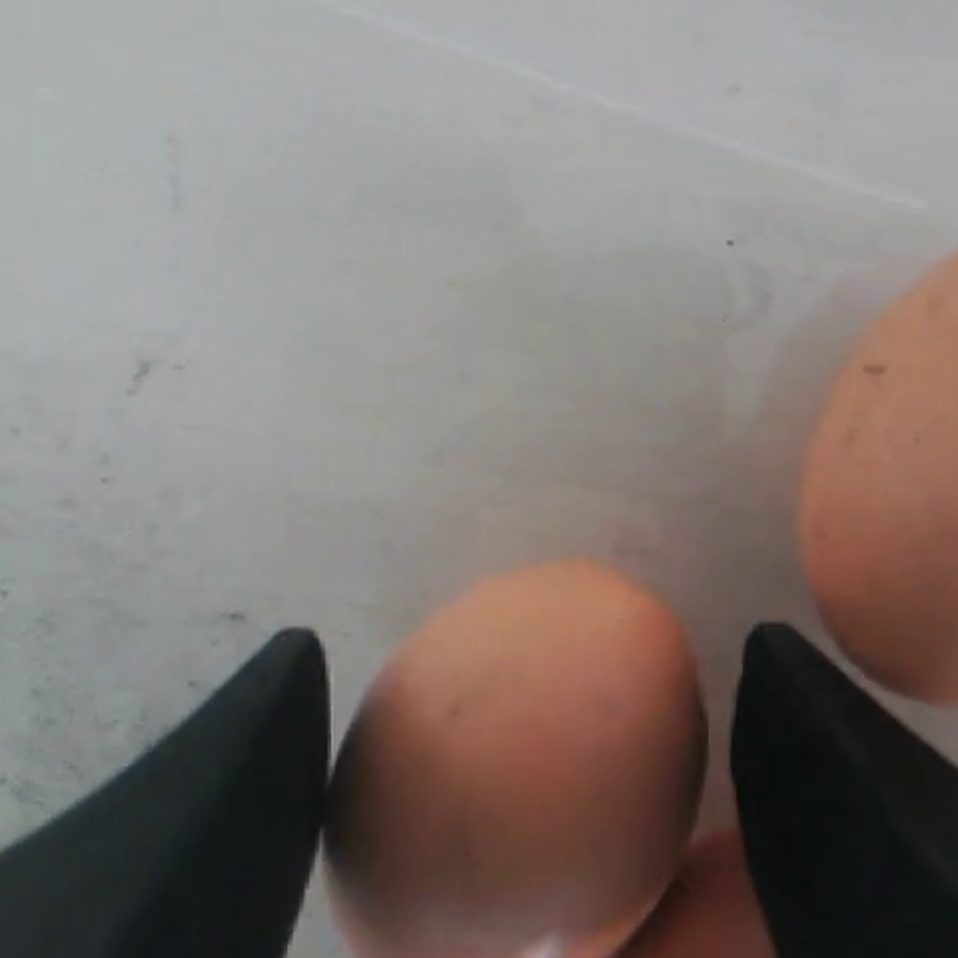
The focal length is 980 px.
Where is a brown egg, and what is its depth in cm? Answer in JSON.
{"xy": [517, 777], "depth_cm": 9.9}
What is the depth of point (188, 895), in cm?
6.9
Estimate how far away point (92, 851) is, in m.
0.072
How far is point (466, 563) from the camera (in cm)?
14.5
